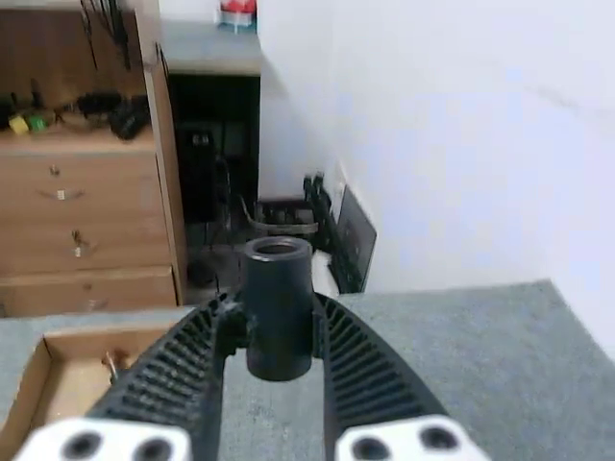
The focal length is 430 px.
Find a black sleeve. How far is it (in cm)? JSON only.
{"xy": [280, 289], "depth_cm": 11.5}
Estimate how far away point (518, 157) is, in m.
0.607
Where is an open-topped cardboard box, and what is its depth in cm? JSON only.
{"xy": [28, 383], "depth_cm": 41.5}
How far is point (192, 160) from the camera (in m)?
1.507
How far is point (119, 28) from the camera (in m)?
1.057
